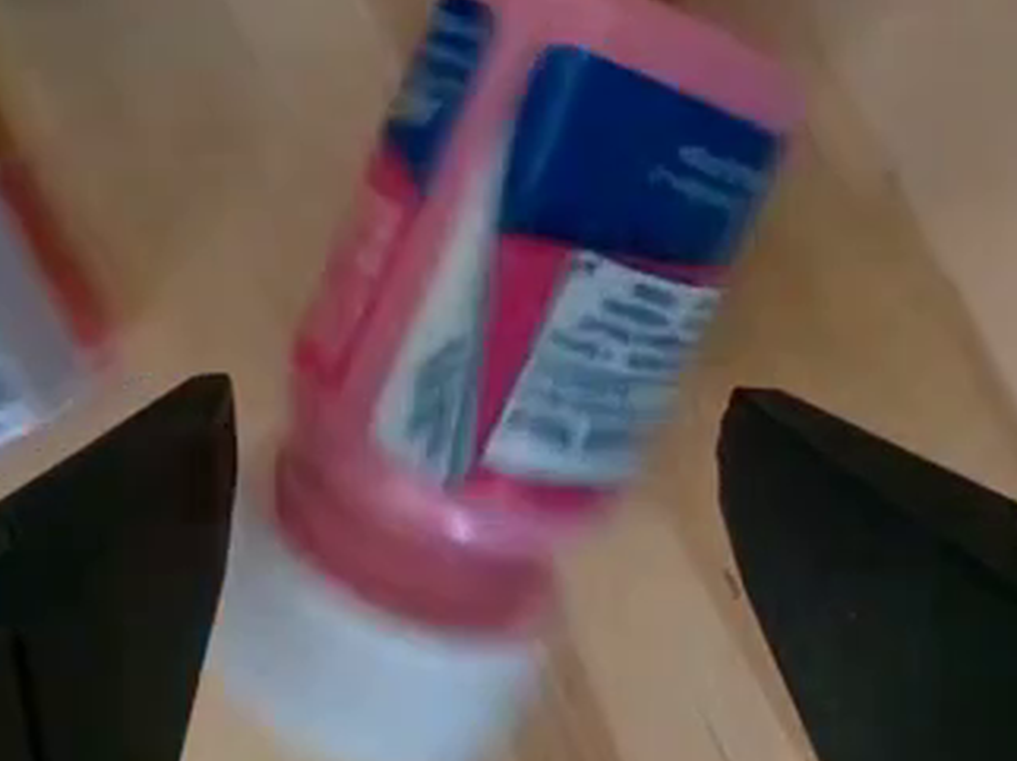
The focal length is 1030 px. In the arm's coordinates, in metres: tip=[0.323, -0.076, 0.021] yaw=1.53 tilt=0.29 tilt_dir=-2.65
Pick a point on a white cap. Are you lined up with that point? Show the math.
White cap: at (377, 671)
Where the gripper would land: (479, 422)
Gap right in the picture ≈ -0.010 m
Gap up in the picture ≈ -0.023 m
Picture right, in the arm's axes = (cos(yaw), sin(yaw)) = (cos(1.53), sin(1.53)) = (0.041, 0.999)
Picture up, in the arm's axes = (-sin(yaw), cos(yaw)) = (-0.999, 0.041)
Move = gap right · picture right + gap up · picture up = -0.010 · (0.041, 0.999) + (-0.023) · (-0.999, 0.041) = (0.023, -0.011) m
New position = tip + move = (0.323, -0.076) + (0.023, -0.011) = (0.346, -0.087) m
Distance to move = √(0.023² + (-0.011)²) = 0.025 m
Lined up (within 0.02 m)? 0.025 ≥ 0.02, so no
